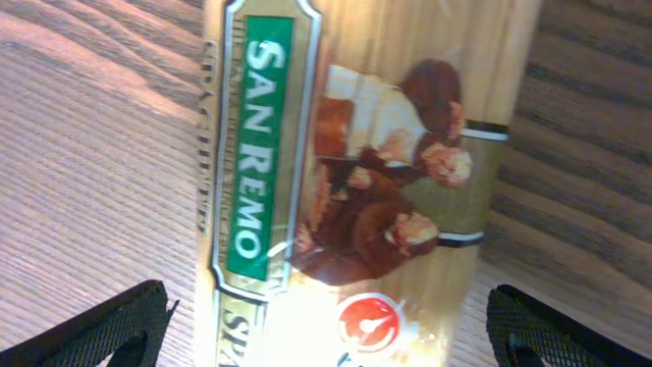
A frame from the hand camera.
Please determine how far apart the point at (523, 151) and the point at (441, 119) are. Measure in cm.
The distance separating the point at (523, 151) and the point at (441, 119) is roughly 4.2 cm.
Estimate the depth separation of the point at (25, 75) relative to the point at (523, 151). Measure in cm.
Along the optical axis, the point at (25, 75) lies beyond the point at (523, 151) by 2.3 cm.
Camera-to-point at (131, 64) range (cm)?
In this image, the depth of the point at (131, 64) is roughly 12.0 cm.
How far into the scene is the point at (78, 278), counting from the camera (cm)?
The point at (78, 278) sits 14.5 cm from the camera.
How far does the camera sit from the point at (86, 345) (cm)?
The range from the camera to the point at (86, 345) is 6.6 cm.
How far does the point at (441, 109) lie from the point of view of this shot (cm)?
The range from the camera to the point at (441, 109) is 8.1 cm.
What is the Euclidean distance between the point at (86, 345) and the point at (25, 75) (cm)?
The segment joining the point at (86, 345) and the point at (25, 75) has a length of 11.9 cm.
